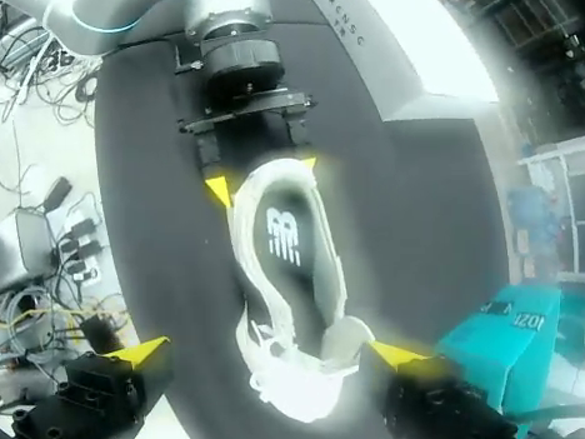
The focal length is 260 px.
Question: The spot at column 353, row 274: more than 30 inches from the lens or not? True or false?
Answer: False.

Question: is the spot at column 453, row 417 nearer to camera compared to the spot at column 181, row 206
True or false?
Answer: True.

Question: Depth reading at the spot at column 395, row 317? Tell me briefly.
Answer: 13.5 inches or so.

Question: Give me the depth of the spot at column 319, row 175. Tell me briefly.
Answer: 13.0 inches or so.

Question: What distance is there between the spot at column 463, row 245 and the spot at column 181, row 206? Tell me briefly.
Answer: Looks like 17.8 inches.

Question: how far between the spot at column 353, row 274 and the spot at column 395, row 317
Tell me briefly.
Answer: Close to 4.0 inches.

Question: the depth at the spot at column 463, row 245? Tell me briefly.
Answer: About 15.9 inches.

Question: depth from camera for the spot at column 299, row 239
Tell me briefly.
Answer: Somewhere near 10.4 inches.

